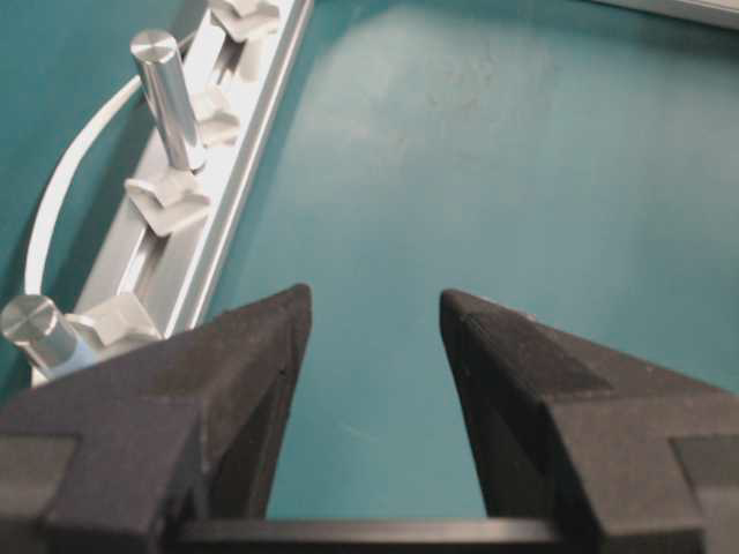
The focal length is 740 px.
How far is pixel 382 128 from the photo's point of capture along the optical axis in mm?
288

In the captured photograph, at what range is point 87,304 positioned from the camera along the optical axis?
216 millimetres

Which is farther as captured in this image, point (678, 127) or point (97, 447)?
point (678, 127)

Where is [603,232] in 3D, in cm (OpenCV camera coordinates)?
(9.1, -1.5, 27.1)

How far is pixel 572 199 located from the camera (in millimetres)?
277

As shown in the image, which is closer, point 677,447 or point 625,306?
point 677,447

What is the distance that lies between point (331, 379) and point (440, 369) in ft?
0.12

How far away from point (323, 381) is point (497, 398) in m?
0.14

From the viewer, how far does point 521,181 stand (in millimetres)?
279

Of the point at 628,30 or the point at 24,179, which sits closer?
the point at 24,179

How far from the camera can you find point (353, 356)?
0.806 ft

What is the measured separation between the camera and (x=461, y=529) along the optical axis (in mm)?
70

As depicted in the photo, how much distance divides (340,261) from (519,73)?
0.377ft

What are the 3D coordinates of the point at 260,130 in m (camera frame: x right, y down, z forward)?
(-0.035, -0.052, 0.270)

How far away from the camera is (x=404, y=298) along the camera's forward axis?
0.839ft

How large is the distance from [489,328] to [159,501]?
6.4cm

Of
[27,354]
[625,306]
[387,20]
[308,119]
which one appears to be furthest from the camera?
[387,20]

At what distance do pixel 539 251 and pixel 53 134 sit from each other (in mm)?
189

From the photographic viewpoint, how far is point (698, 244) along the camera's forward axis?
0.27m

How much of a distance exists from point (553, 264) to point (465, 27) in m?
0.12

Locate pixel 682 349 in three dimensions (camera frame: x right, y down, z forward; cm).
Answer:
(11.2, 2.6, 25.1)

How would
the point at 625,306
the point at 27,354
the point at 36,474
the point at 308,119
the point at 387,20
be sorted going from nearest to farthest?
the point at 36,474 → the point at 27,354 → the point at 625,306 → the point at 308,119 → the point at 387,20

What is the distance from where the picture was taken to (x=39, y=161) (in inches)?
10.83
